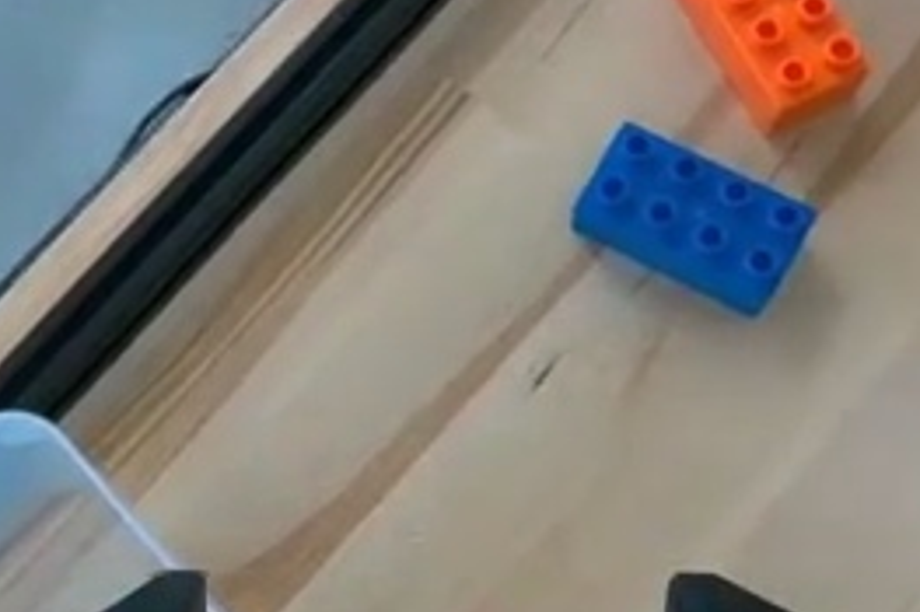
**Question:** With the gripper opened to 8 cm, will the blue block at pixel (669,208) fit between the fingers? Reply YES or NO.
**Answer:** YES

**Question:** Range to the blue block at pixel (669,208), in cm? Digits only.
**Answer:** 33.8

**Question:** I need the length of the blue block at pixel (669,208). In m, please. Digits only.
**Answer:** 0.062

